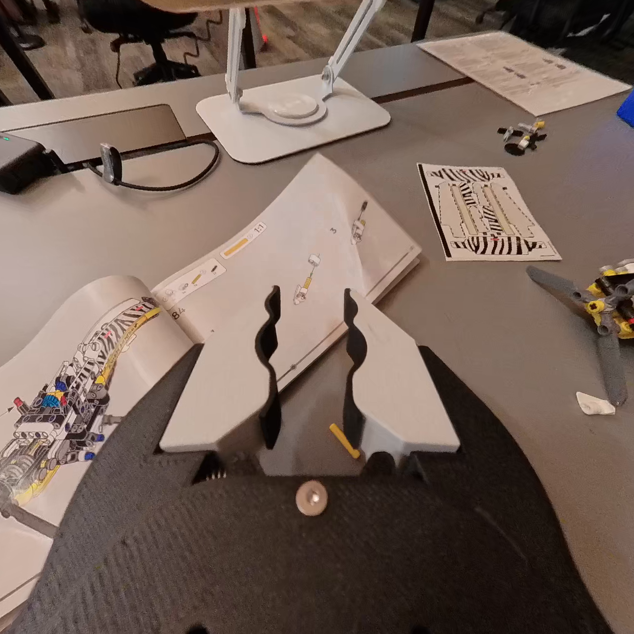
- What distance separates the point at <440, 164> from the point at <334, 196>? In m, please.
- 0.16 meters
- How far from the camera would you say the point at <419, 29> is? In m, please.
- 1.81 meters
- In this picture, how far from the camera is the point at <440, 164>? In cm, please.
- 31 centimeters
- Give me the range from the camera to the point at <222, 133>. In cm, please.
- 32 centimeters
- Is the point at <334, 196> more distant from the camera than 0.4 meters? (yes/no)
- no
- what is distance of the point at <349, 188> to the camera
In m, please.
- 0.25 meters
